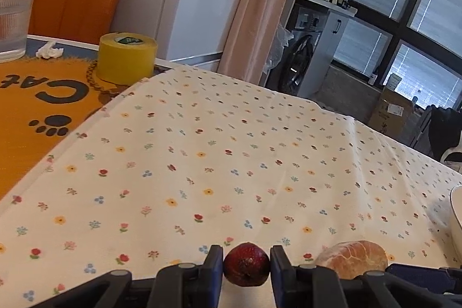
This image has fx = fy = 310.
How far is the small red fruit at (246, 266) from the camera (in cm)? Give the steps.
True size ≈ 2.0 cm
Edges: (246, 242), (246, 286)
Apparent size = 286 - 242 = 44 px
Depth = focal length · true size / apparent size = 310 · 2.0 / 44 = 14.1 cm
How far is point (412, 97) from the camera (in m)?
2.456
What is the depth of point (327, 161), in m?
0.350
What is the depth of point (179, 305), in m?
0.077
